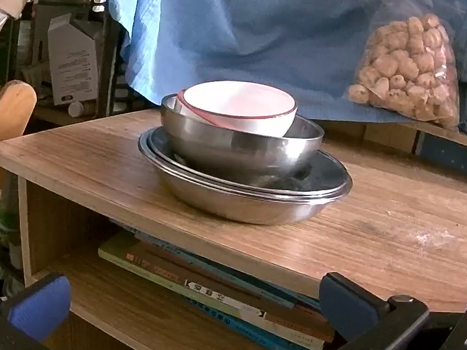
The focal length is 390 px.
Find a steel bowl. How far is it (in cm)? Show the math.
Position in the image: (252, 159)
Endpoints: (166, 132), (311, 156)
Span in the image = √((311 − 166)² + (156 − 132)²) = 147 px
Real span ≈ 10.4 cm
Depth = focal length × real span ÷ span in the image = 390 × 10.4 ÷ 147 = 27.6 cm
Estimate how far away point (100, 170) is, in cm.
30.1
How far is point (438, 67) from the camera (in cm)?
42.5
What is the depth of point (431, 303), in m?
0.189
